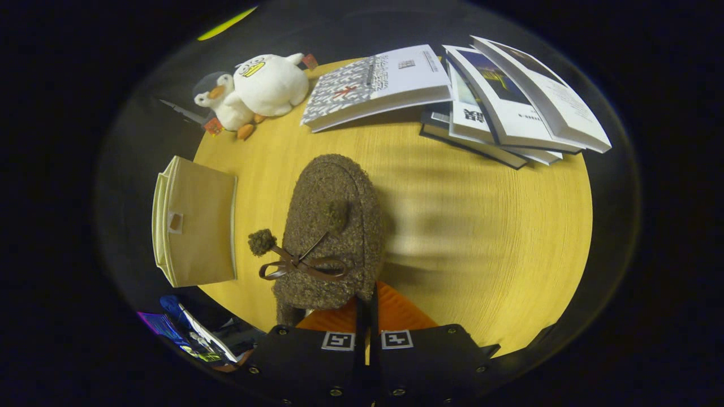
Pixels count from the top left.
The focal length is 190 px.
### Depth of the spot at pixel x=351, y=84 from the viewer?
It's about 0.237 m away.

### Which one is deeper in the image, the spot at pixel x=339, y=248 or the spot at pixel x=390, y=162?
The spot at pixel x=390, y=162 is further.

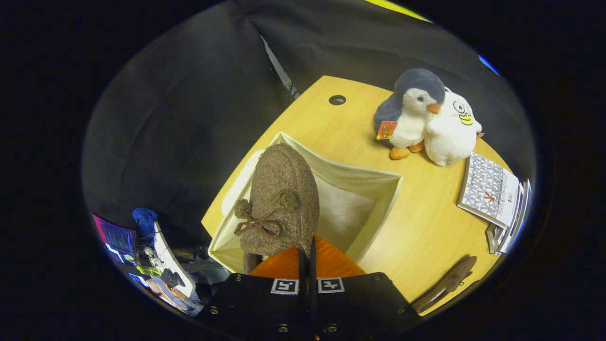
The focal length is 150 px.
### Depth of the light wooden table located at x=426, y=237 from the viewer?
It's about 0.247 m away.

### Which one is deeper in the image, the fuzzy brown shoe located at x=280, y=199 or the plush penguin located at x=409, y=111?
The plush penguin is further.

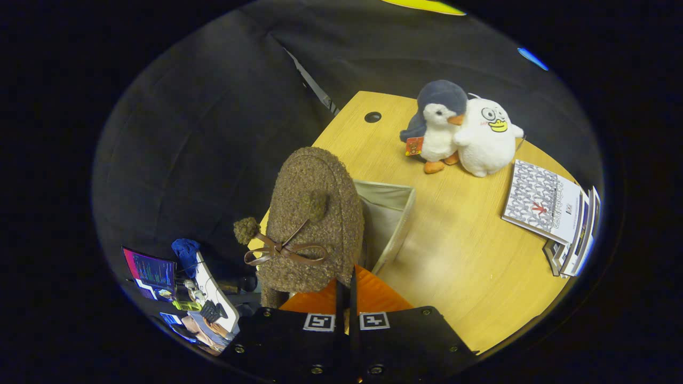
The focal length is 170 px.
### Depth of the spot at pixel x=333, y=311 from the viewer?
It's about 0.075 m away.

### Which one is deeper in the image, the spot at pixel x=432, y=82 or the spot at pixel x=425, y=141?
The spot at pixel x=425, y=141 is further.

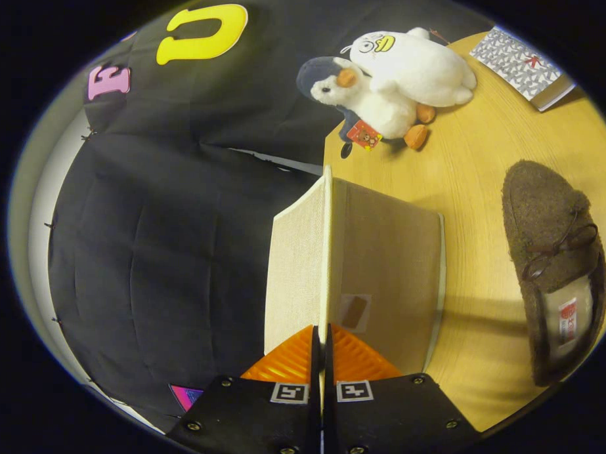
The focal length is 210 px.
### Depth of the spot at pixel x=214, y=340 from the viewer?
It's about 0.749 m away.

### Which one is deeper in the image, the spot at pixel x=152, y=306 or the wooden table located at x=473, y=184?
The spot at pixel x=152, y=306 is further.

